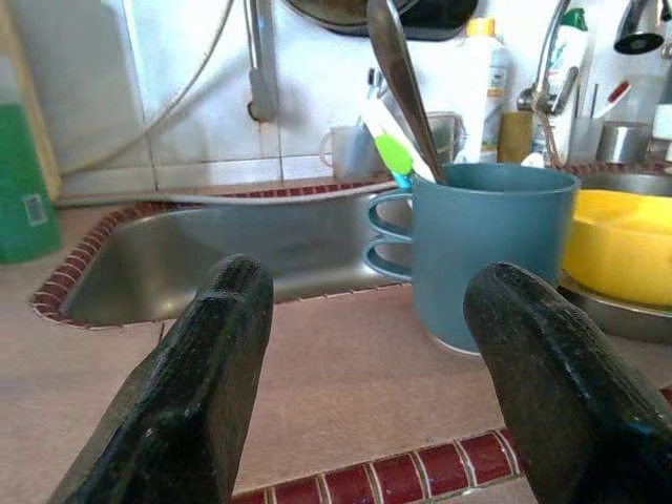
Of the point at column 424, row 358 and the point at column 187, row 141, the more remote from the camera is the point at column 187, row 141.
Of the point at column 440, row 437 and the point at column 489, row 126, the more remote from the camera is the point at column 489, row 126.
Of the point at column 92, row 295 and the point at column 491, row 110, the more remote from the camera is the point at column 491, row 110.
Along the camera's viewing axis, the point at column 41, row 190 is 39.0 cm out.
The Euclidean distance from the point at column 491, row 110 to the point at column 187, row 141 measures 46.2 cm.
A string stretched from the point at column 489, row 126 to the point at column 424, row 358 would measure 52.1 cm.
